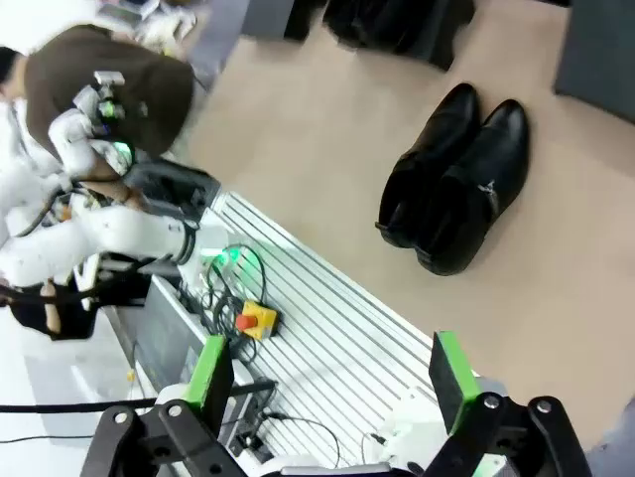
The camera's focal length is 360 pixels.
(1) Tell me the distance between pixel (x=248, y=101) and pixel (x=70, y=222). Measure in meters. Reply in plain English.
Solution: The segment joining pixel (x=248, y=101) and pixel (x=70, y=222) has a length of 0.540 m.
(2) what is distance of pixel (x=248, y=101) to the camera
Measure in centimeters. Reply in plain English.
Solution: The camera is separated from pixel (x=248, y=101) by 86.6 cm.
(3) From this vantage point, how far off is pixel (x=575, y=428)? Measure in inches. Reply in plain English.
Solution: From the viewpoint of this photo, pixel (x=575, y=428) is 13.5 in away.
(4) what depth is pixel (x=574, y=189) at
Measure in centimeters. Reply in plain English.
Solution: The estimated depth of pixel (x=574, y=189) from the camera is 39.3 cm.
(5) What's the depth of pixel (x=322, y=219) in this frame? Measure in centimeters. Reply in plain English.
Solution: The camera is separated from pixel (x=322, y=219) by 65.7 cm.
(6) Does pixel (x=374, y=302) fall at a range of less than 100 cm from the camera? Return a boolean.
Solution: true
